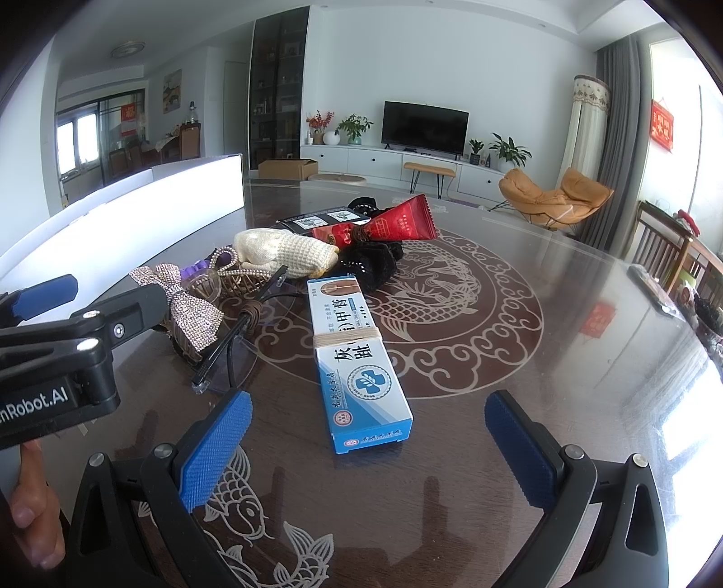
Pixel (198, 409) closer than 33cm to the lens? Yes.
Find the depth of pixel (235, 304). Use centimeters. 23.3
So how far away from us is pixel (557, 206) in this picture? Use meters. 1.415
